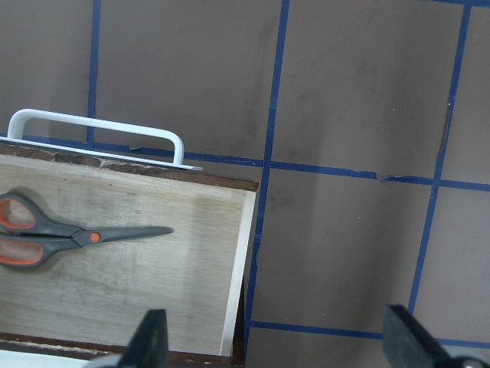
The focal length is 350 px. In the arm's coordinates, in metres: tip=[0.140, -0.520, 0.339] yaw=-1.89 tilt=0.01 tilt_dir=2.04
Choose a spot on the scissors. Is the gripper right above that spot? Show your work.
Scissors: pixel (36, 237)
Spot straight below the gripper: (257, 201)
Error right in the picture ≈ -0.227 m
Error up in the picture ≈ -0.012 m
Picture right, in the arm's axes = (cos(yaw), sin(yaw)) = (cos(-1.89), sin(-1.89)) = (-0.314, -0.949)
Picture up, in the arm's axes = (-sin(yaw), cos(yaw)) = (0.949, -0.314)
Move = error right × picture right + error up × picture up = -0.227 × (-0.314, -0.949) + (-0.012) × (0.949, -0.314) = (0.060, 0.219) m
Target = tip + move = (0.140, -0.520) + (0.060, 0.219) = (0.200, -0.301) m
Distance to move = √(0.060² + 0.219²) = 0.227 m
Lined up (within 0.02 m)? 0.227 ≥ 0.02, so no
